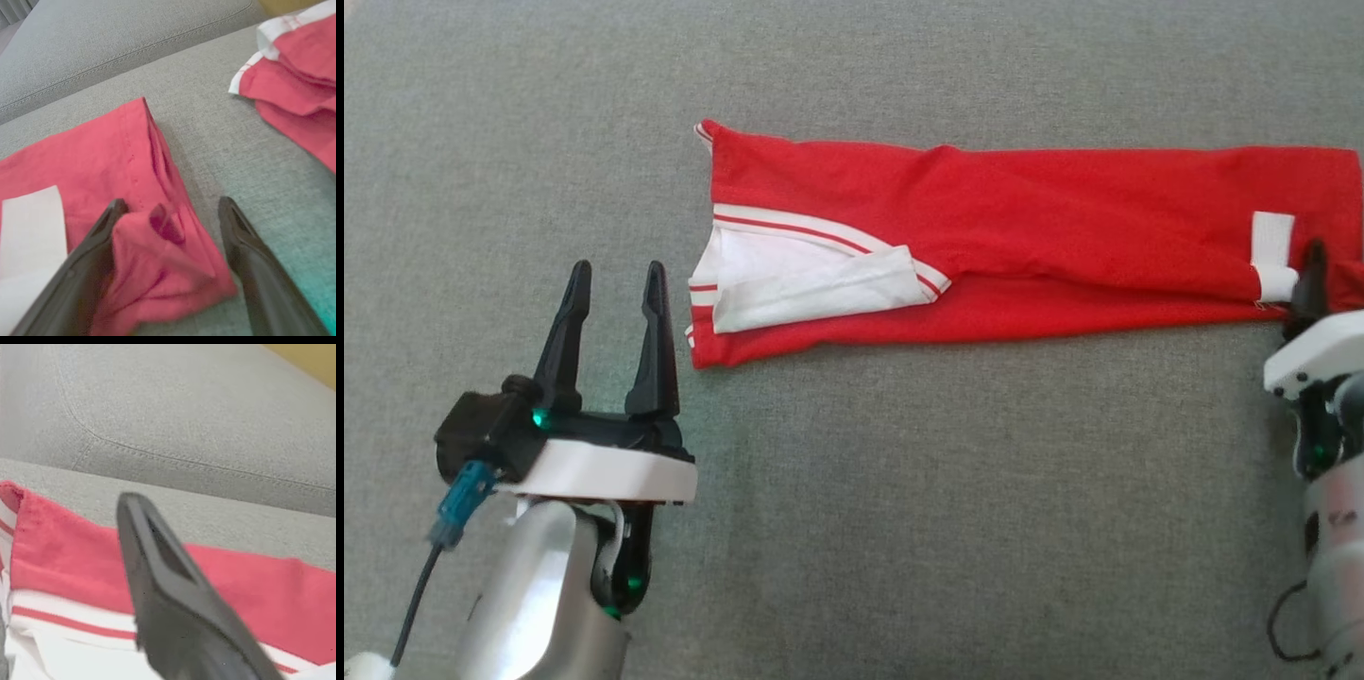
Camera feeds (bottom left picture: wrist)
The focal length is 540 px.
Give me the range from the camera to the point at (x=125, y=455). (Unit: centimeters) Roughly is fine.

The depth is 57 centimeters.

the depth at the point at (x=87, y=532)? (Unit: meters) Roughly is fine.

I'd estimate 0.24 meters.

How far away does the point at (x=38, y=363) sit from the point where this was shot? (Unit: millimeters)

783 millimeters.

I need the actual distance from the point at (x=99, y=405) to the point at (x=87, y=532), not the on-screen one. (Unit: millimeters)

399 millimeters

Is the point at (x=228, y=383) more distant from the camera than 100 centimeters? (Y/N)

N.

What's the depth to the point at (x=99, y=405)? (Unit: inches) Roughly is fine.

24 inches, roughly.

